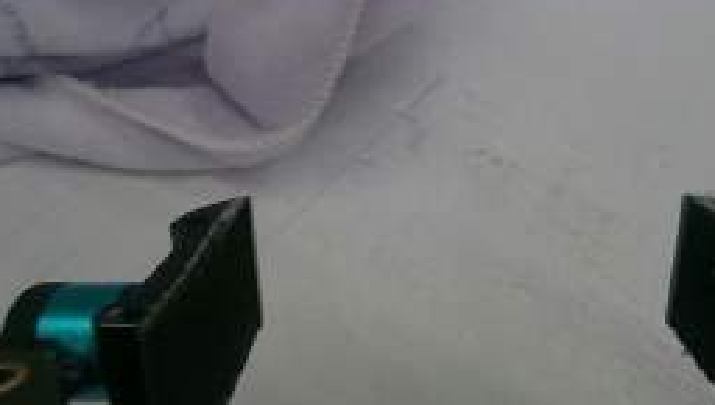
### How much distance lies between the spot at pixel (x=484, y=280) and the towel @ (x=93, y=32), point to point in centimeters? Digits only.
13.0

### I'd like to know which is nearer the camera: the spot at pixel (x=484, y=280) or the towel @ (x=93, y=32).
spot at pixel (x=484, y=280)

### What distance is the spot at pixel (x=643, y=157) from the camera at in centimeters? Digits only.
17.7

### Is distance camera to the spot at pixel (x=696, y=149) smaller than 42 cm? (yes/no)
Yes.

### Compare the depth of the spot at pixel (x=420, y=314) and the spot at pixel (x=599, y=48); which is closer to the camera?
spot at pixel (x=420, y=314)

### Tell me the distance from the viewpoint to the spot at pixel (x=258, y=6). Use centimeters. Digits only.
16.3

